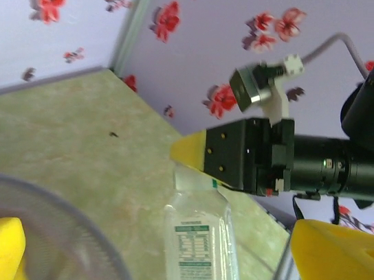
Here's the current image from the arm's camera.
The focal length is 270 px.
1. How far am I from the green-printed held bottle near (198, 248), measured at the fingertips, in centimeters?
The fingertips are 15 cm from the green-printed held bottle near (198, 248).
